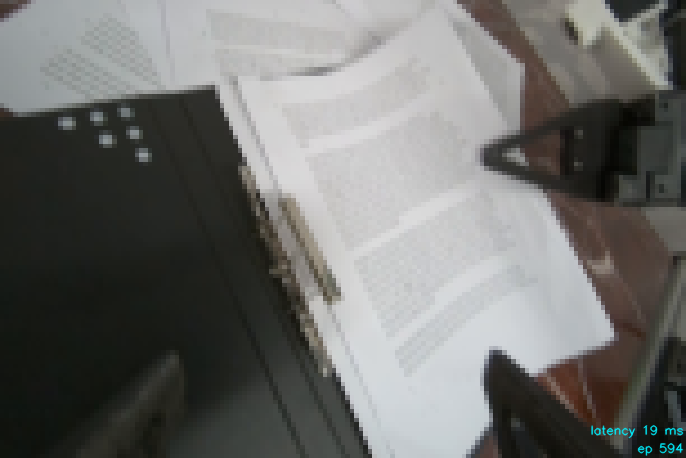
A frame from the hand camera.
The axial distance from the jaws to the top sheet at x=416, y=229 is 0.158 meters.
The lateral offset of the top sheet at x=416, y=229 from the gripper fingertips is 0.075 meters right.
